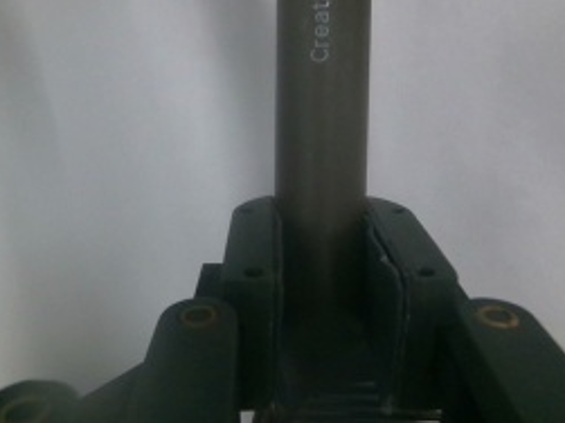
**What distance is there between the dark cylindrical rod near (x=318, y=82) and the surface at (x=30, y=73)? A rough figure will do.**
About 152 millimeters

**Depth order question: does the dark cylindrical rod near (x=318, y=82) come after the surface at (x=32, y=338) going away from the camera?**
No

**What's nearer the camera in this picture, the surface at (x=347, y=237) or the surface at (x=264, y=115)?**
The surface at (x=347, y=237)

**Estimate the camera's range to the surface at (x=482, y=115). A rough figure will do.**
About 171 millimeters

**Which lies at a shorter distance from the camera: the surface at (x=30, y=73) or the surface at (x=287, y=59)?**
The surface at (x=287, y=59)

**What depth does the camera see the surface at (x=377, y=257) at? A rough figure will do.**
About 78 millimeters

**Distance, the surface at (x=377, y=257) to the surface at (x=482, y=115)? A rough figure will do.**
About 115 millimeters

